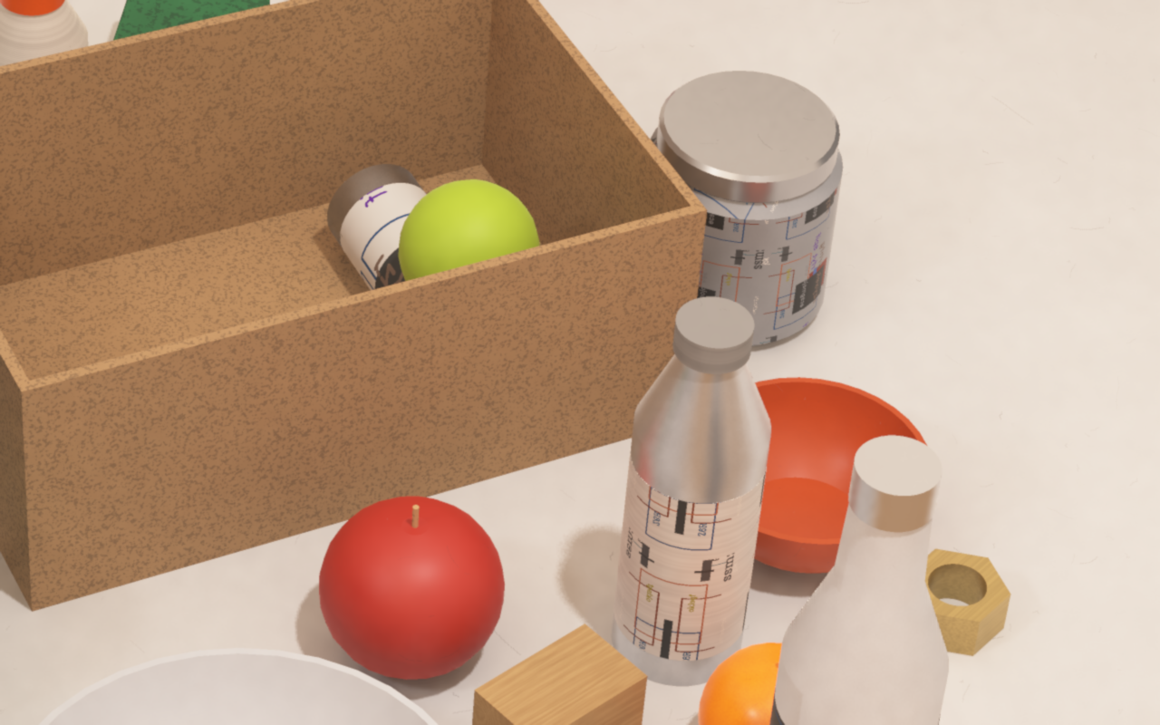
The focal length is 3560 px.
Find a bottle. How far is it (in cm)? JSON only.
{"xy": [692, 501], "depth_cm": 137.2}
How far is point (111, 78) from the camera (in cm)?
154.8
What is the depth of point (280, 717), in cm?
137.0
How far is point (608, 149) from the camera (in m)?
1.545
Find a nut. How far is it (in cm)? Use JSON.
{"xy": [971, 590], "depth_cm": 148.0}
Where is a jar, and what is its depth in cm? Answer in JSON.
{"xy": [758, 190], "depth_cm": 153.8}
